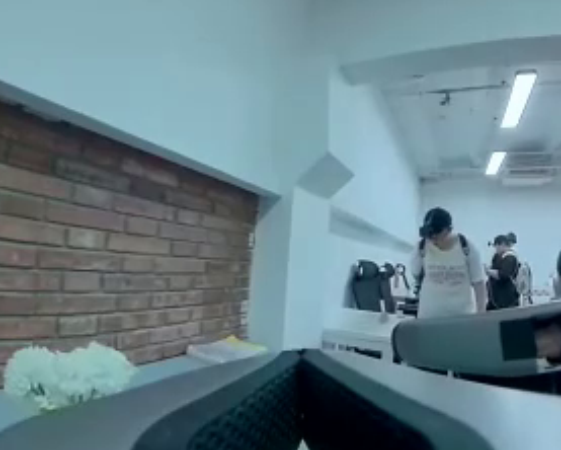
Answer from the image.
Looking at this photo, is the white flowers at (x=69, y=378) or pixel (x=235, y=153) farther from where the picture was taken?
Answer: pixel (x=235, y=153)
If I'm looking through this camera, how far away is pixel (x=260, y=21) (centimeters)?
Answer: 120.1 centimeters
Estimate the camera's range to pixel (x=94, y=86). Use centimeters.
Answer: 63.8 centimeters
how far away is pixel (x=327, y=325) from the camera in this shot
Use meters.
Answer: 1.784 meters
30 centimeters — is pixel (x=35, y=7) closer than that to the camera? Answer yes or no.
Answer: no
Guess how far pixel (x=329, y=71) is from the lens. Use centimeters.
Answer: 136.6 centimeters
